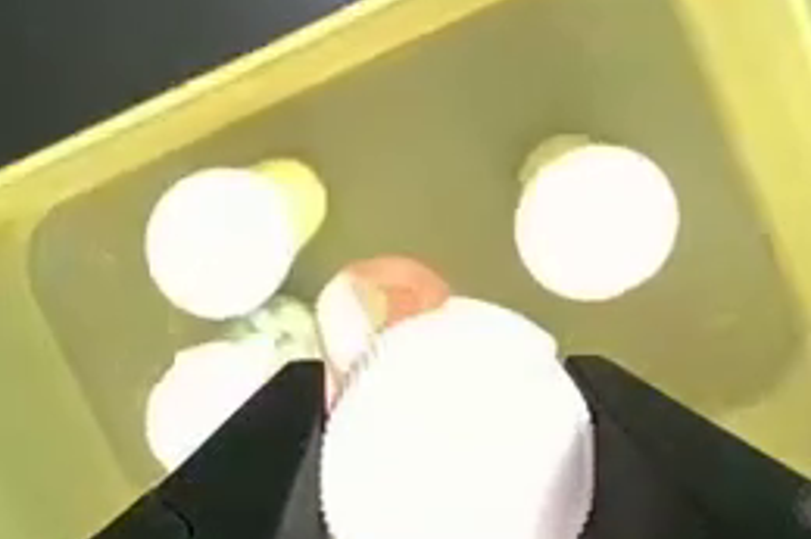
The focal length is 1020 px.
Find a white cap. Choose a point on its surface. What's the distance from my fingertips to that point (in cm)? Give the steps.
Where the fingertips would meet: at (468, 412), depth: about 10.9 cm
White cap: at (600, 204), depth: about 17.9 cm
Ahead = object depth - fingertip depth = 17.9 - 10.9 = 7.0 cm
Right of the fingertips: about 3.0 cm
Down from the fingertips: about -2.5 cm
Total distance = sqrt(ahead^2 + right^2 + down^2) = sqrt(7.0^2 + 3.0^2 + (-2.5)^2) = 8.0 cm
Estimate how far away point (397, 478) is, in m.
0.09
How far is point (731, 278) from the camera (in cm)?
23.6
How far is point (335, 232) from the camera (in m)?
0.25
